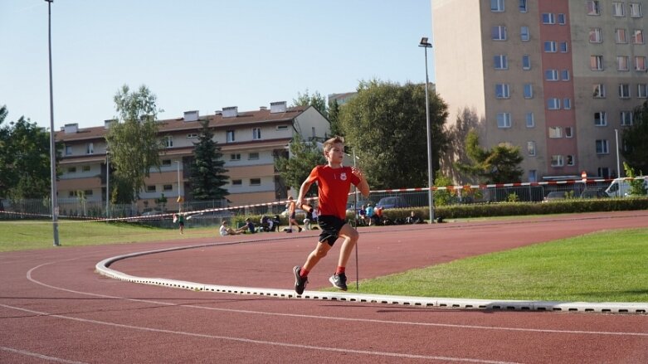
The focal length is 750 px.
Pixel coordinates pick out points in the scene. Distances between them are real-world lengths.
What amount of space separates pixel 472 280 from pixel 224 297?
158 inches

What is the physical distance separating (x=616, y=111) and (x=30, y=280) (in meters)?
63.9

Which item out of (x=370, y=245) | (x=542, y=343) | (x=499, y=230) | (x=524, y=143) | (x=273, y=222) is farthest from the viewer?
(x=524, y=143)

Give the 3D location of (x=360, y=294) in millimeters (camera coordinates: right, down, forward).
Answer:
(534, 1650, 10922)

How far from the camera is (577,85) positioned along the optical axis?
68812 mm

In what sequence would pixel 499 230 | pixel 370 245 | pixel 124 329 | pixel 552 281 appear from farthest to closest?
pixel 499 230, pixel 370 245, pixel 552 281, pixel 124 329

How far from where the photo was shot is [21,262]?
24578mm

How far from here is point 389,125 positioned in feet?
235

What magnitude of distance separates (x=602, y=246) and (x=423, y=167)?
56337 mm

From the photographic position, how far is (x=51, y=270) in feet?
65.7

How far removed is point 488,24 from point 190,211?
30.8 meters

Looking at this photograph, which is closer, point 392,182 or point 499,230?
point 499,230

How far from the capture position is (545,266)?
43.4ft

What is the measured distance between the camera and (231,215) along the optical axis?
61.3 m

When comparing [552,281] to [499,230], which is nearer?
[552,281]

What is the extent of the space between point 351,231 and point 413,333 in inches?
113

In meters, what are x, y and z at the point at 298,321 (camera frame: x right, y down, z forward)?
(-0.31, 1.68, 8.99)

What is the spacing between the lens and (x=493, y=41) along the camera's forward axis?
66.5 meters

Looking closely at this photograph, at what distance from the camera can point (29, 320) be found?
979 centimetres

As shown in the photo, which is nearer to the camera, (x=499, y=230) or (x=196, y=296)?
(x=196, y=296)

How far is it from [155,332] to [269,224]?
116ft

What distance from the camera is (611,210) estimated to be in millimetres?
47719

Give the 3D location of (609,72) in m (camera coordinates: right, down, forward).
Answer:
(26.65, -10.23, 69.75)
